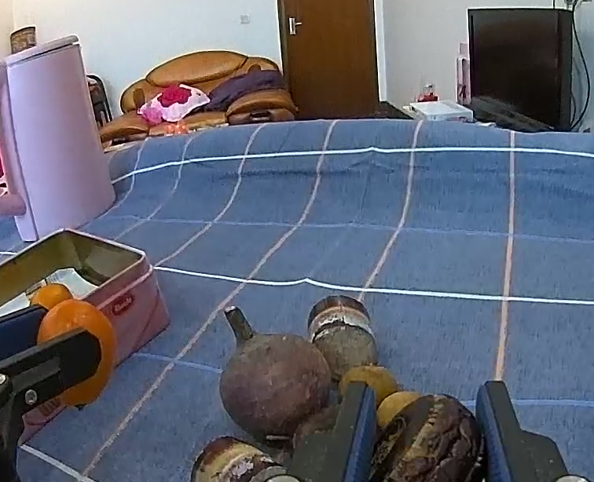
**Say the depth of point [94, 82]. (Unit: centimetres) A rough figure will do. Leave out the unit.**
388

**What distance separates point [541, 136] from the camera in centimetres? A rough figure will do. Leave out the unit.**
38

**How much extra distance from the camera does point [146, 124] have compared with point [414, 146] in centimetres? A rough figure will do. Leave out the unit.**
295

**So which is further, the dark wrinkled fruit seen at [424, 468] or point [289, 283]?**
point [289, 283]

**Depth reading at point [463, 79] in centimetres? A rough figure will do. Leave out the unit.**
221

